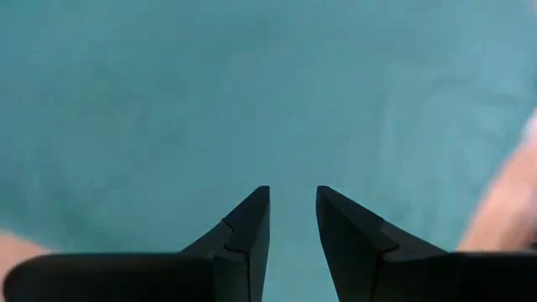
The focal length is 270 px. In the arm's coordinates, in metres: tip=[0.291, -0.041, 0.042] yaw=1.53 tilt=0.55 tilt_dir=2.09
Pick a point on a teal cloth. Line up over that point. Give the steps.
Teal cloth: at (243, 117)
Going straight down, the gripper lands at: (240, 179)
Offset right in the picture ≈ 0.001 m
Offset up in the picture ≈ 0.037 m
Picture right, in the arm's axes = (cos(yaw), sin(yaw)) = (cos(1.53), sin(1.53)) = (0.041, 0.999)
Picture up, in the arm's axes = (-sin(yaw), cos(yaw)) = (-0.999, 0.041)
Move = offset right · picture right + offset up · picture up = 0.001 · (0.041, 0.999) + 0.037 · (-0.999, 0.041) = (-0.037, 0.003) m
Target = tip + move = (0.291, -0.041) + (-0.037, 0.003) = (0.254, -0.038) m
Length of the move = √((-0.037)² + 0.003²) = 0.037 m
Lined up already (within 0.02 m)? 0.037 ≥ 0.02, so no
